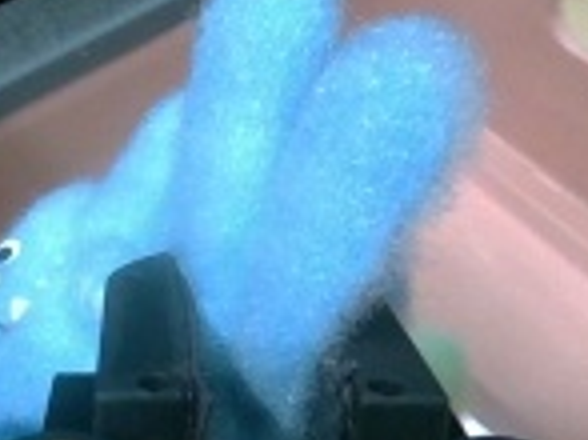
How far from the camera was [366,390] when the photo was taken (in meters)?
0.078

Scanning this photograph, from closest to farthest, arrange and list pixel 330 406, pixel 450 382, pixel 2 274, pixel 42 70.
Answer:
1. pixel 330 406
2. pixel 2 274
3. pixel 42 70
4. pixel 450 382

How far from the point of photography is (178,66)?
0.901 ft

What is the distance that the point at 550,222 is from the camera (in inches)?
11.90

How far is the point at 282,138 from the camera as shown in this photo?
0.327 feet

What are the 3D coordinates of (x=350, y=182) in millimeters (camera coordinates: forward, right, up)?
(91, 5, 4)

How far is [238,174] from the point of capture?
99mm

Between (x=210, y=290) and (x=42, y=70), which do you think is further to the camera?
(x=42, y=70)

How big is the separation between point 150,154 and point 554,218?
211mm

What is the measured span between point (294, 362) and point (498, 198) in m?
0.232

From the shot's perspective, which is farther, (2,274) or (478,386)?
(478,386)

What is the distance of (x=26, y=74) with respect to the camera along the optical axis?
0.803ft

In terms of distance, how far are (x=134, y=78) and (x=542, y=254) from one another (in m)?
0.141

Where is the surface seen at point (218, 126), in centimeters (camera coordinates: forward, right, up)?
(10.0, -0.9, 1.1)

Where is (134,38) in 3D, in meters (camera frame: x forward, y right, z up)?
(0.260, -0.048, 0.054)

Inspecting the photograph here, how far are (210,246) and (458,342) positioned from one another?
192 millimetres

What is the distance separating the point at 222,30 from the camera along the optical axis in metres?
0.101

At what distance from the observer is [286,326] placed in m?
0.090

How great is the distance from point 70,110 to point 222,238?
0.176 metres

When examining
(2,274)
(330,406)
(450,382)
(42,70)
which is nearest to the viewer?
(330,406)

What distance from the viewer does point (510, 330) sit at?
27.8 centimetres

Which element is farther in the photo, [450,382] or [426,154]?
[450,382]

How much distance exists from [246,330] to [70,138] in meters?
0.188
